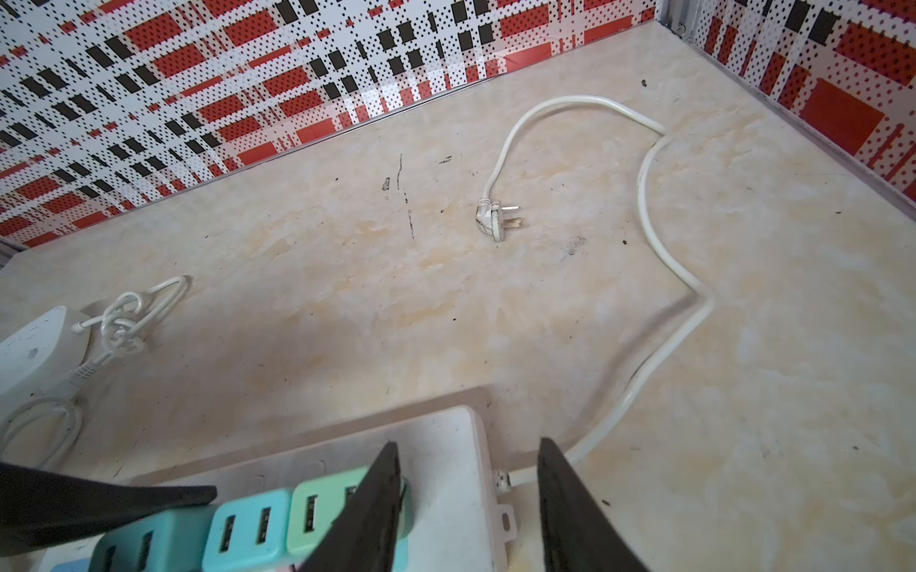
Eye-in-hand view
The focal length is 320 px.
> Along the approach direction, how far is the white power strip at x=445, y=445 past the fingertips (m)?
0.061 m
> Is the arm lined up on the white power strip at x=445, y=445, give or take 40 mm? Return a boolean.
false
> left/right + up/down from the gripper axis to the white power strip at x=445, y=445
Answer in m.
left by 0.010 m; down by 0.071 m
